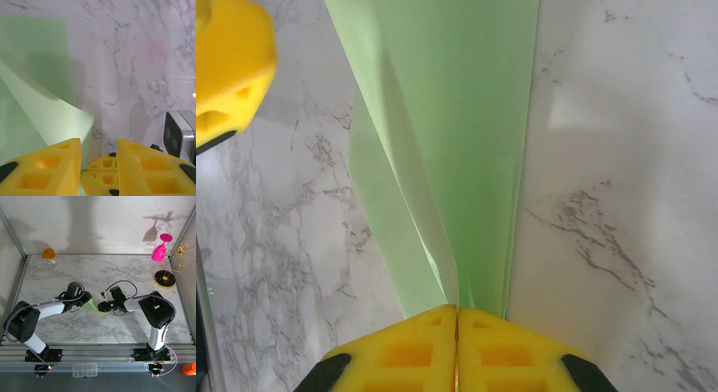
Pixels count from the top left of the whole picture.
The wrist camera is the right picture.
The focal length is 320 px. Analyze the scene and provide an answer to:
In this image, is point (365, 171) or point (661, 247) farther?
point (365, 171)

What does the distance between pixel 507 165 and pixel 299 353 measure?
0.158 metres

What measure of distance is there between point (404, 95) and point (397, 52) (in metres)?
0.019

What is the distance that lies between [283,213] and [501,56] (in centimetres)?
17.4

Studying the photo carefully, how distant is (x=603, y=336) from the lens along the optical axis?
0.241ft

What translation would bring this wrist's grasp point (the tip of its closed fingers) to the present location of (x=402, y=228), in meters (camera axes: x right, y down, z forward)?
(-0.021, -0.024, 0.031)

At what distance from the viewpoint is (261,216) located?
23.3cm

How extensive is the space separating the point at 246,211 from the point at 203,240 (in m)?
0.148

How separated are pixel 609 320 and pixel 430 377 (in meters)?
0.043

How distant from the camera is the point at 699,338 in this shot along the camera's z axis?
62mm

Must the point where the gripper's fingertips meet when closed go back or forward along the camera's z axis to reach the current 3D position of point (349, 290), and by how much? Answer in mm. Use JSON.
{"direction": "forward", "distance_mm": 53}

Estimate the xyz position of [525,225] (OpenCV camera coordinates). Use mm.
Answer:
(19, 8, 90)

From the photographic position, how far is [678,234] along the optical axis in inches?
2.60

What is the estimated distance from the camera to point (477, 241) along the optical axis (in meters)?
0.098

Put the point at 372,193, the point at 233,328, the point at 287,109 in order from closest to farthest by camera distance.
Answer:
the point at 372,193
the point at 287,109
the point at 233,328

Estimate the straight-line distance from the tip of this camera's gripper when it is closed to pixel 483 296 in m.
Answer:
0.010

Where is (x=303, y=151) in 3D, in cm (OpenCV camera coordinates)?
(-9.4, -2.9, 19.6)

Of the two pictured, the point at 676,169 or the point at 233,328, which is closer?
the point at 676,169

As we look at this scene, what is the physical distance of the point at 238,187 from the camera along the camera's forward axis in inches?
11.04

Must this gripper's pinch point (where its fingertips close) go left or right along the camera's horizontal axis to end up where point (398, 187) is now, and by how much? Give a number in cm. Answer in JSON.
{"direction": "left", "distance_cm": 2.3}

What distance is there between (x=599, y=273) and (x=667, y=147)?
32mm

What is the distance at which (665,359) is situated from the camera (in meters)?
0.065

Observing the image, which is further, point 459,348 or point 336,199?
point 336,199

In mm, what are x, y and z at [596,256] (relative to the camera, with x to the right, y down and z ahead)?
(33, 14, 76)

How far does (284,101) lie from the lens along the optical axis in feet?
0.739

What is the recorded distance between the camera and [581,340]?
7.7 centimetres

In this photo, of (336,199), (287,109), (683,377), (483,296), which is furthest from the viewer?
(287,109)
